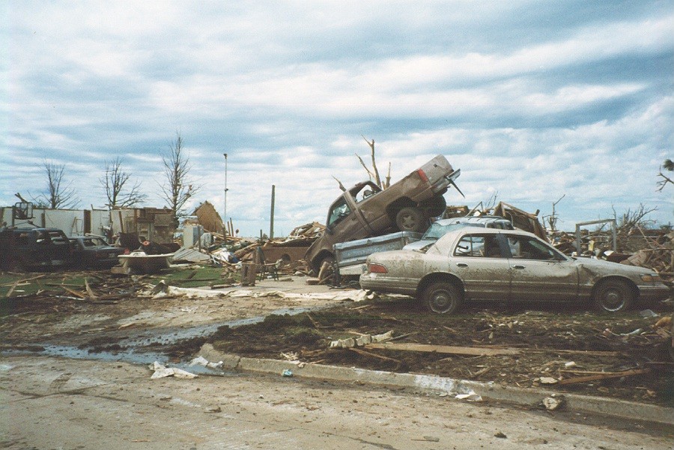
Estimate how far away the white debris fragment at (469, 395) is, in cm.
574.6
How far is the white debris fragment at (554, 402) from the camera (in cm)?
543.4
